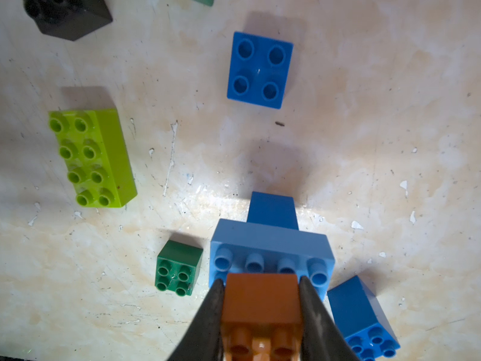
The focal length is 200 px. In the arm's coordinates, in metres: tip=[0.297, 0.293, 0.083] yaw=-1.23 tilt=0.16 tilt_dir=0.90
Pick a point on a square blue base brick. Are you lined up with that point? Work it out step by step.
Square blue base brick: at (260, 55)
Going straight down, the gripper lands at: (260, 289)
Gap right in the picture ≈ -0.005 m
Gap up in the picture ≈ 0.099 m
Picture right, in the arm's axes = (cos(yaw), sin(yaw)) = (cos(-1.23), sin(-1.23)) = (0.334, -0.942)
Picture up, in the arm's axes = (-sin(yaw), cos(yaw)) = (0.942, 0.334)
Move = gap right * picture right + gap up * picture up = -0.005 * (0.334, -0.942) + 0.099 * (0.942, 0.334) = (0.092, 0.038) m
Goal = tip + move = (0.297, 0.293) + (0.092, 0.038) = (0.389, 0.331) m
Distance to move = sqrt(0.092^2 + 0.038^2) = 0.100 m
Lined up (within 0.02 m)? 0.100 >= 0.02, so no
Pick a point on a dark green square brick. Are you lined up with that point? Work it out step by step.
Dark green square brick: at (178, 257)
Going straight down, the gripper lands at: (260, 289)
Gap right in the picture ≈ -0.071 m
Gap up in the picture ≈ -0.034 m (as if seen from straight overhead; perspective puts the point's pixel above the landing spot)
Picture right, in the arm's axes = (cos(yaw), sin(yaw)) = (cos(-1.23), sin(-1.23)) = (0.334, -0.942)
Picture up, in the arm's axes = (-sin(yaw), cos(yaw)) = (0.942, 0.334)
Move = gap right * picture right + gap up * picture up = -0.071 * (0.334, -0.942) + (-0.034) * (0.942, 0.334) = (-0.056, 0.056) m
Goal = tip + move = (0.297, 0.293) + (-0.056, 0.056) = (0.241, 0.349) m
Distance to move = sqrt((-0.056)^2 + 0.056^2) = 0.079 m
Lined up (within 0.02 m)? 0.079 >= 0.02, so no
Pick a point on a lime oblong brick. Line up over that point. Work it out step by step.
Lime oblong brick: at (88, 131)
Going straight down, the gripper lands at: (260, 289)
Gap right in the picture ≈ -0.110 m
Gap up in the picture ≈ 0.061 m
Picture right, in the arm's axes = (cos(yaw), sin(yaw)) = (cos(-1.23), sin(-1.23)) = (0.334, -0.942)
Picture up, in the arm's axes = (-sin(yaw), cos(yaw)) = (0.942, 0.334)
Move = gap right * picture right + gap up * picture up = -0.110 * (0.334, -0.942) + 0.061 * (0.942, 0.334) = (0.021, 0.124) m
Goal = tip + move = (0.297, 0.293) + (0.021, 0.124) = (0.318, 0.417) m
Distance to move = sqrt(0.021^2 + 0.124^2) = 0.126 m
Already lined up (within 0.02 m)? 0.126 >= 0.02, so no
